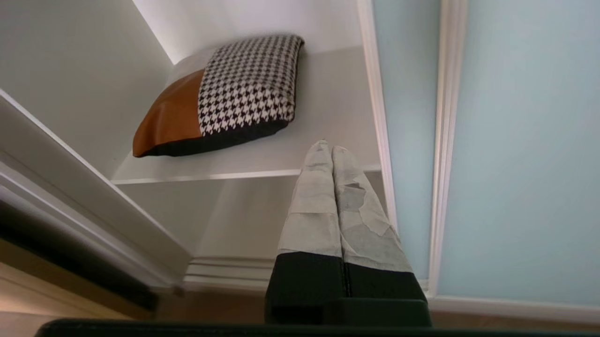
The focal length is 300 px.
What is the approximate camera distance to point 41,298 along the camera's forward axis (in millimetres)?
928

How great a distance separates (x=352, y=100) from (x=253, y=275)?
65.0 cm

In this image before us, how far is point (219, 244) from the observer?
3.616ft

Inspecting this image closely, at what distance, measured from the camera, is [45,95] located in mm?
650

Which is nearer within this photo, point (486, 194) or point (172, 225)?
point (486, 194)

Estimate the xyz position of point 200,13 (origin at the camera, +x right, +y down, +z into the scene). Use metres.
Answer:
(-0.289, -0.443, 0.854)

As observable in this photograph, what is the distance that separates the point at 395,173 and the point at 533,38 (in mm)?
263

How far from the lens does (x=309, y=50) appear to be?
87.8 centimetres

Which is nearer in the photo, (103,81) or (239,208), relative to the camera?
(103,81)

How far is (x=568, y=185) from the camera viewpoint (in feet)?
1.41

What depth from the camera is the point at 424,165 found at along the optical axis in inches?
18.50

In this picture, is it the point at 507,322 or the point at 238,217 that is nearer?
the point at 507,322

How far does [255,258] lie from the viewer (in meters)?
1.03

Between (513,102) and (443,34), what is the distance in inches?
4.82

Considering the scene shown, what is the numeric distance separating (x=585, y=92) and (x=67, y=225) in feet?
3.31

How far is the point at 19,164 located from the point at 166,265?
0.52 m

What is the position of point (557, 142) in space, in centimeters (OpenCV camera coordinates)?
(31.7, -3.4, 37.4)

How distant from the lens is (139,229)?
2.940 ft

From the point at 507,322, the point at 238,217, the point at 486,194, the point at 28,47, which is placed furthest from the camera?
the point at 238,217

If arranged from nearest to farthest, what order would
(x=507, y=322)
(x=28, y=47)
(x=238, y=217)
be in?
1. (x=28, y=47)
2. (x=507, y=322)
3. (x=238, y=217)

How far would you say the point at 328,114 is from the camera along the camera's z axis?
704 mm

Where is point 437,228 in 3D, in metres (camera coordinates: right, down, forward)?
(0.247, 0.108, 0.554)

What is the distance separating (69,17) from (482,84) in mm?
868
